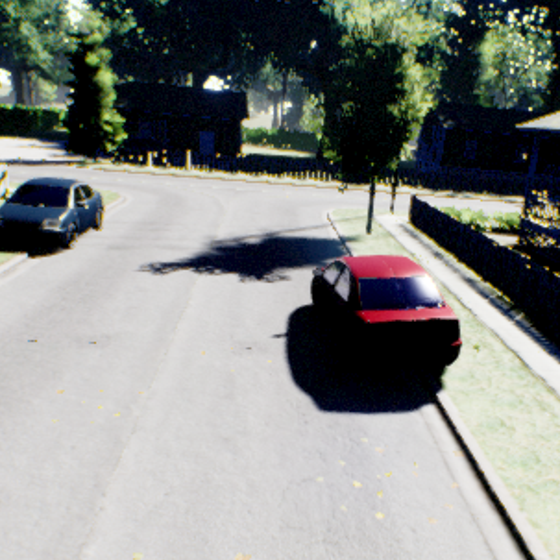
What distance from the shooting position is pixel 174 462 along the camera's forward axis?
7.11m

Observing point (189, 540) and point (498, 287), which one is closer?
point (189, 540)

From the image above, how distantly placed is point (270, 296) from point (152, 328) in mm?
3369

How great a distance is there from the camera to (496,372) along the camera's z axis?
997 cm

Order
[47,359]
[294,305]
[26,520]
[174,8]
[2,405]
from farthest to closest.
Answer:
1. [174,8]
2. [294,305]
3. [47,359]
4. [2,405]
5. [26,520]

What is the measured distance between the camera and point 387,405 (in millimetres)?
8813

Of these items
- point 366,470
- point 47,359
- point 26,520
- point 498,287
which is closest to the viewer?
point 26,520

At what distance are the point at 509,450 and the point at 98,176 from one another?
3128 cm

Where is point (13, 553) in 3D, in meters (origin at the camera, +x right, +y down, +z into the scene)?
(-2.43, 2.55, 5.58)

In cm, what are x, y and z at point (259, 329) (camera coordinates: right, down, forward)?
(-35, 104, 1183)

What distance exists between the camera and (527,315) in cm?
1382

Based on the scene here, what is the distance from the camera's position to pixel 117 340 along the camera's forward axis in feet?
35.8

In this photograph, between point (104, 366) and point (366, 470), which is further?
point (104, 366)

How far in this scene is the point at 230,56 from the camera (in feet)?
265

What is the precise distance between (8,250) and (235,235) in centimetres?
719

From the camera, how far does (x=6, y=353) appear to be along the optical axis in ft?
33.3

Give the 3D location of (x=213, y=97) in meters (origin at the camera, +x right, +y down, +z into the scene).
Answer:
(-5.51, -15.92, 55.55)

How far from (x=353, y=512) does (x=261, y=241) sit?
14.8 metres

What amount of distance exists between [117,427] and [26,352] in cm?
319

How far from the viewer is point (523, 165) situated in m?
55.1

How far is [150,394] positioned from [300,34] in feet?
180

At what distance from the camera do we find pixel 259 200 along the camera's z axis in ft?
99.0

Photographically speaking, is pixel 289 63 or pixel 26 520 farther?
pixel 289 63
